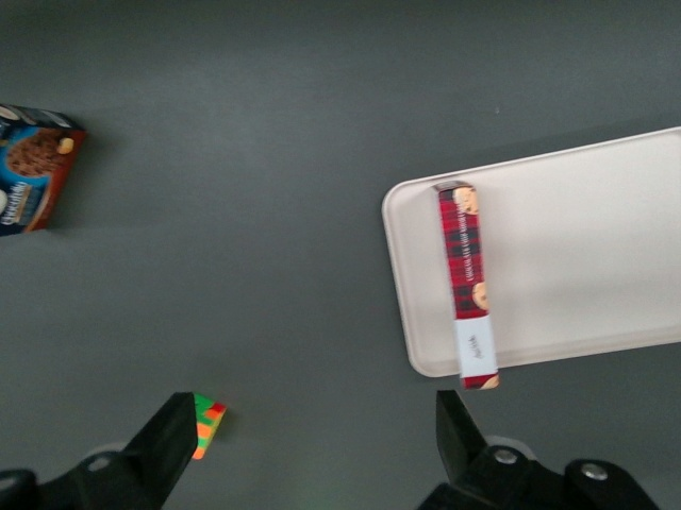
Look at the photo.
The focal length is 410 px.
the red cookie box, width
3.4 cm
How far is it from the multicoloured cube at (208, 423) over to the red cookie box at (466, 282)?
39.7 cm
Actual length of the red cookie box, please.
23.2 cm
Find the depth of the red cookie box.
44.6 cm
